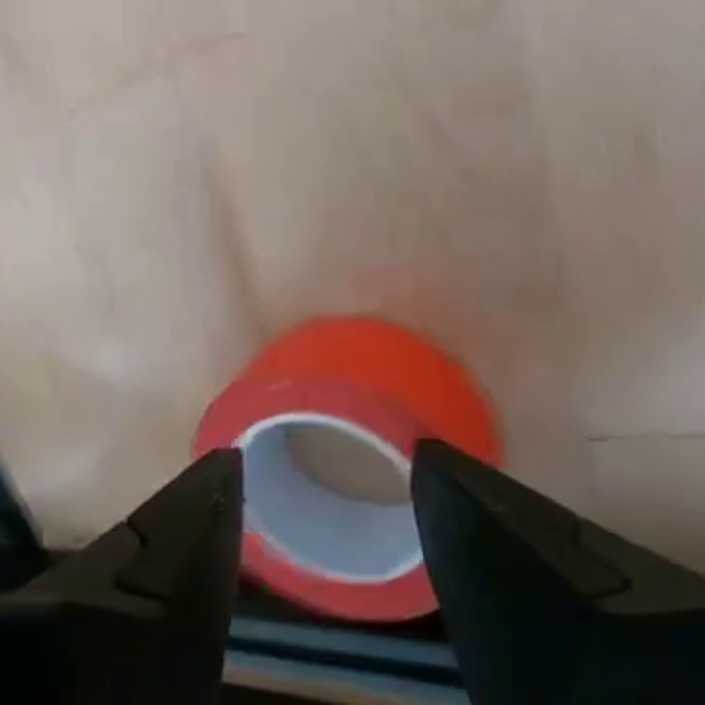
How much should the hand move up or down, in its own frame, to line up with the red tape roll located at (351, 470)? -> down by 2.1 cm
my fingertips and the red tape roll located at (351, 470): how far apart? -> roughly 4.0 cm
